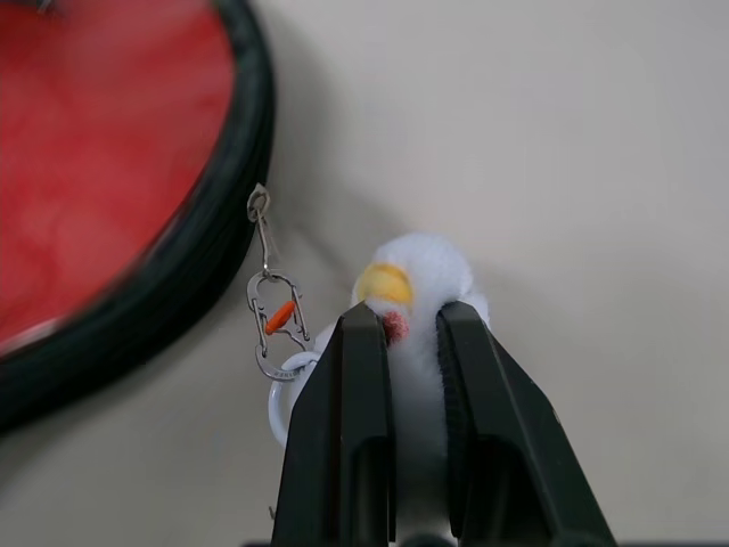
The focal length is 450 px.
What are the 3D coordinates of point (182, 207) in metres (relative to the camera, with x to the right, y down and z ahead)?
(-0.049, -0.018, 0.124)

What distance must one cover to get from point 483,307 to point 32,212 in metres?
0.133

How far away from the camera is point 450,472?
67mm

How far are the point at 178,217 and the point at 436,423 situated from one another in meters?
0.090

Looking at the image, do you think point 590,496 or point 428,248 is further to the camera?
point 428,248

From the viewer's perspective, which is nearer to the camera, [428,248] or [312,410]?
[312,410]

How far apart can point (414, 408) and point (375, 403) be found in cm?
1.3

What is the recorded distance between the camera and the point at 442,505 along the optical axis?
68mm

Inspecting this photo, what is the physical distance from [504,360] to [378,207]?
4.08 inches

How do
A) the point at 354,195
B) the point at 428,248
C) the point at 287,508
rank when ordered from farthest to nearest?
the point at 354,195 → the point at 428,248 → the point at 287,508

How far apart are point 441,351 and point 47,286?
111 millimetres

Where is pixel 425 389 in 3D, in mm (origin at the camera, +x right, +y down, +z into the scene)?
(11, 19, 74)

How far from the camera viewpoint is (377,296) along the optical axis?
8.2 centimetres

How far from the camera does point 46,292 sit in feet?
0.404

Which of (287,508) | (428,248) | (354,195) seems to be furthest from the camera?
(354,195)

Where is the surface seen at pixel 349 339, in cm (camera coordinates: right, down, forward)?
(-0.1, 1.1, 7.3)

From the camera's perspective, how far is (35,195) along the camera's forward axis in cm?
13.6

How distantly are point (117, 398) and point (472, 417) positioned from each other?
0.375ft

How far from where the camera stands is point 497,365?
69mm

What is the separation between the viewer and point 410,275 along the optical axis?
8.5cm

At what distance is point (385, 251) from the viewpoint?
9.3cm

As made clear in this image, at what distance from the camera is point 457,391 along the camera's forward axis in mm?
66
